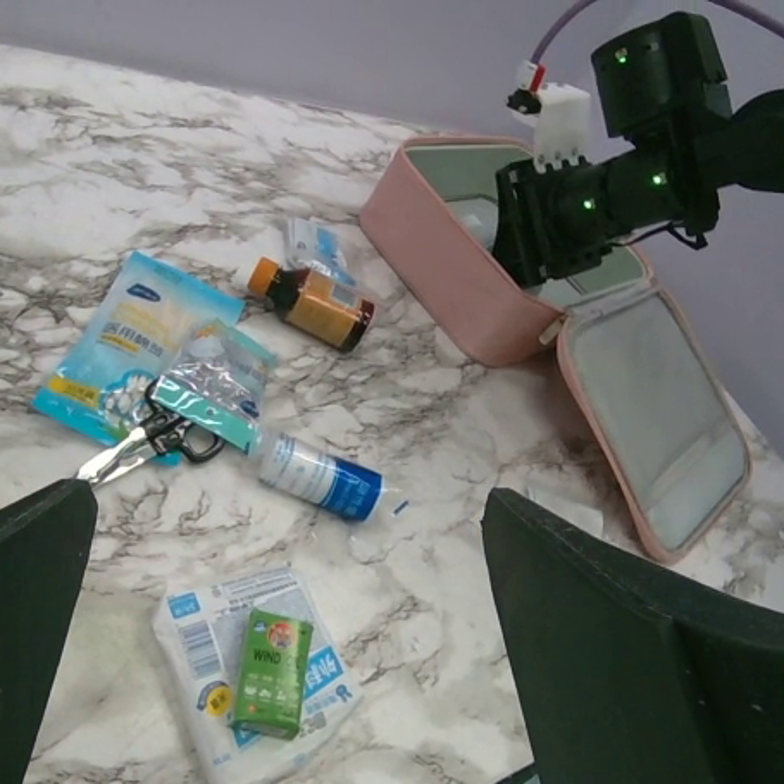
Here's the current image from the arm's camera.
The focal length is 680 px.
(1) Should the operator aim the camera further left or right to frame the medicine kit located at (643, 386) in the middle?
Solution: right
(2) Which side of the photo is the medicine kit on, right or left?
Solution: right
